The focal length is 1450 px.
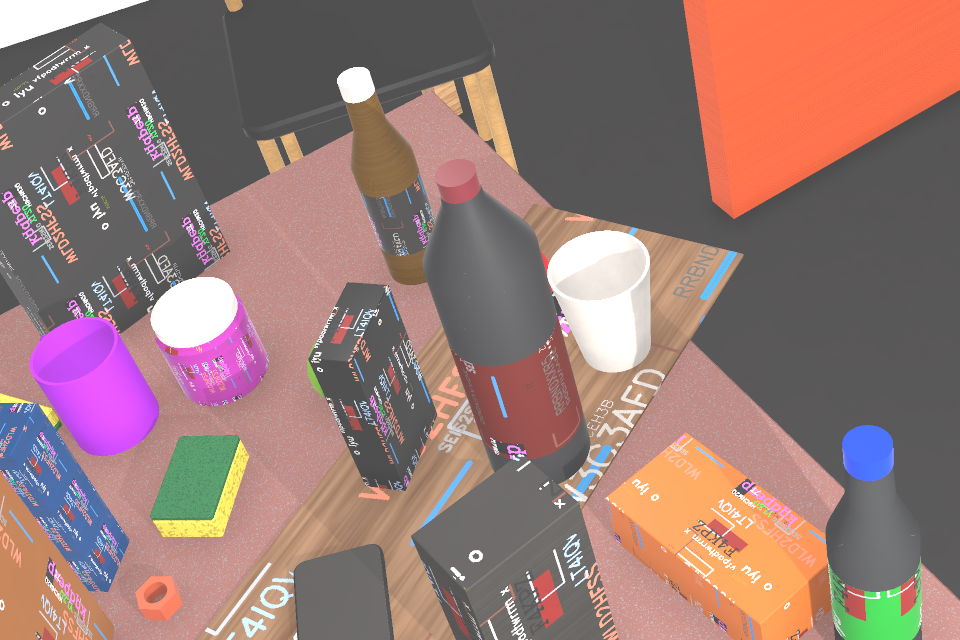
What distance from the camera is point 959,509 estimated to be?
2.112 meters

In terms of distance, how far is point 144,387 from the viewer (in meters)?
1.348

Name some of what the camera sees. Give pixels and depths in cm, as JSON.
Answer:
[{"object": "box", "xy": [96, 189], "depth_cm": 137.2}, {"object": "cup", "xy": [601, 276], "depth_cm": 128.3}]

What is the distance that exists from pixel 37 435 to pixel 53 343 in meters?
0.216

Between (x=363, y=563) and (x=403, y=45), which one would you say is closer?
(x=363, y=563)

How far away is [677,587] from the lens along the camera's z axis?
110.1 centimetres

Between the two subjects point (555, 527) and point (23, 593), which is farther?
point (23, 593)

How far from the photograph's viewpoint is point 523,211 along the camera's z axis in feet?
4.783

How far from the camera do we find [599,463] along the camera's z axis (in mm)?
1209

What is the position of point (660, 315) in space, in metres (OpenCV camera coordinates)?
(0.164, -0.004, 1.312)

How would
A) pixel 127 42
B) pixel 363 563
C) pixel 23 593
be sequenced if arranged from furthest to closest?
pixel 127 42 → pixel 363 563 → pixel 23 593

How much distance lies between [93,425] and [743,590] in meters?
0.620

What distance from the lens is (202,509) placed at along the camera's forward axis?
48.57 inches

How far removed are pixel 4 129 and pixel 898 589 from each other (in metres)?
0.846

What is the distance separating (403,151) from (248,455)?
31.0 cm

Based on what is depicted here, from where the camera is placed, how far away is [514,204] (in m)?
1.469

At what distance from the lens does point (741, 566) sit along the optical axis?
104.3 cm

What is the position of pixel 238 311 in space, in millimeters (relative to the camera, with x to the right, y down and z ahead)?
(-222, -8, 1326)
